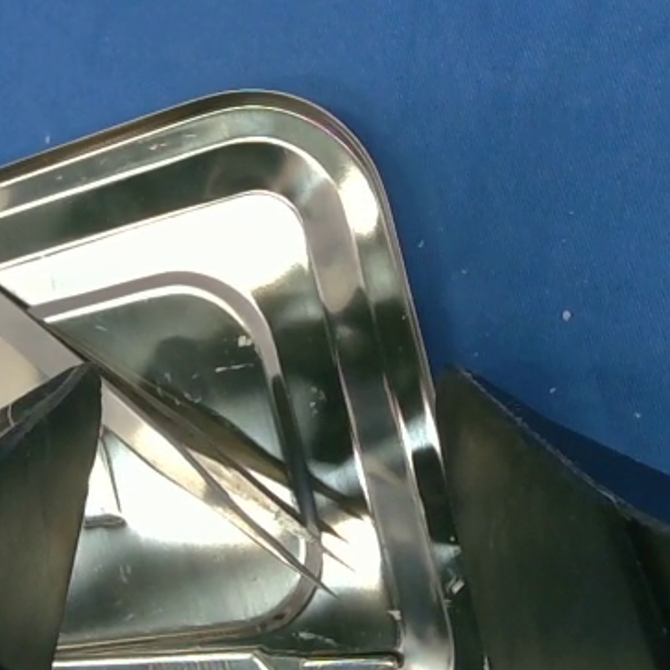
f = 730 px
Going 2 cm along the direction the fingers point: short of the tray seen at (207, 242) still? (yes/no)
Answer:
yes
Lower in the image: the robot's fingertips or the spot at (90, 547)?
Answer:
the spot at (90, 547)
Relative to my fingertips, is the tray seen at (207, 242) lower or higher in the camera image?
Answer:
higher
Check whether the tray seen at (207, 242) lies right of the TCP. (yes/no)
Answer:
no
